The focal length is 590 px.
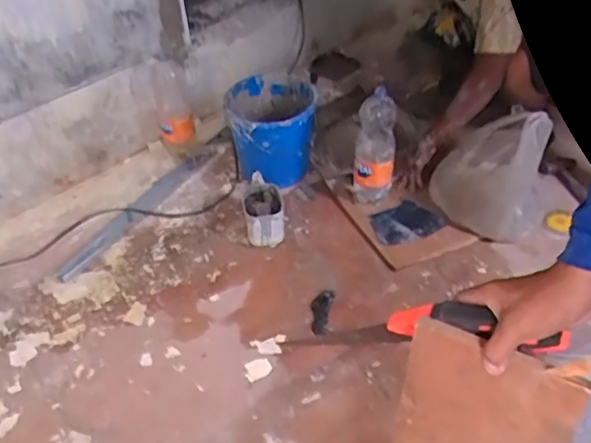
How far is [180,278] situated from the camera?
1.594m

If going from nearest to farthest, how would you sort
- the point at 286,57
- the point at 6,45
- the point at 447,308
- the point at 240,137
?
the point at 447,308, the point at 6,45, the point at 240,137, the point at 286,57

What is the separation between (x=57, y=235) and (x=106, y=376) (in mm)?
597

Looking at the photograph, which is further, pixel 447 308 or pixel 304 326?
pixel 304 326

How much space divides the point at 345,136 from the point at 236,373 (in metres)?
0.935

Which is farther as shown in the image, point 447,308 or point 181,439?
point 181,439

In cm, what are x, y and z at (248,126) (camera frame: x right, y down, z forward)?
(-13.8, -27.8, 174.1)

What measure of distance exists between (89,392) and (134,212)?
59.2cm

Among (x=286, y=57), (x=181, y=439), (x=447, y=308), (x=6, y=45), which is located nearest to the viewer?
(x=447, y=308)

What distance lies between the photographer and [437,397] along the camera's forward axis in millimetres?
658

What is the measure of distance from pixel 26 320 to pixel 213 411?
566 millimetres

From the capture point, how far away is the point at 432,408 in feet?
2.192

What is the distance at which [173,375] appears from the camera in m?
1.370

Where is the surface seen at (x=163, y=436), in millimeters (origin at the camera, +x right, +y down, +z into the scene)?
(-279, 456, 1257)

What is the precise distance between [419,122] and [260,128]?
27.38 inches

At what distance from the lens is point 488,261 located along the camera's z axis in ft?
5.144

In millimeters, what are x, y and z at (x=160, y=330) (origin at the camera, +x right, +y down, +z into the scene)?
(-329, 265, 1446)

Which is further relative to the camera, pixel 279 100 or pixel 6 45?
pixel 279 100

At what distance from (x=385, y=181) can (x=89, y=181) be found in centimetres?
95.0

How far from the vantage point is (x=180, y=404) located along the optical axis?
4.326ft

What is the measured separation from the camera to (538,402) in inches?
23.41

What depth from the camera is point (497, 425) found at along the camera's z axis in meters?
0.627

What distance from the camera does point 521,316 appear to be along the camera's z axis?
1.844 ft
